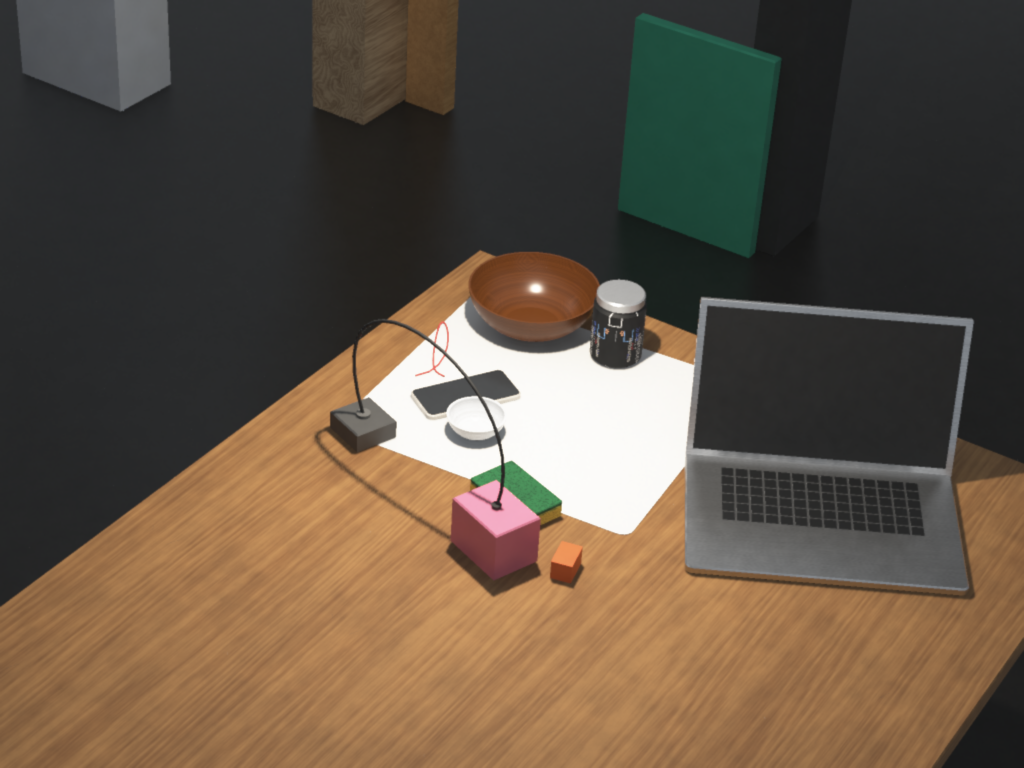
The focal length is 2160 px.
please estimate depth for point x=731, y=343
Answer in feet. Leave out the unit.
9.4

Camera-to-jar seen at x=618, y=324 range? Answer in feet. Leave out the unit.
10.0

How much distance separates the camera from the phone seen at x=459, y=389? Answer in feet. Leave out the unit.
9.9

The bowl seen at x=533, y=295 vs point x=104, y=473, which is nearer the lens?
bowl seen at x=533, y=295

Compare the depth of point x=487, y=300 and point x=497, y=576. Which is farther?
point x=487, y=300

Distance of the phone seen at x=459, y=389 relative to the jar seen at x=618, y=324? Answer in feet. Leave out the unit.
0.8

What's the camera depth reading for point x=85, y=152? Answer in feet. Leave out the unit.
17.2

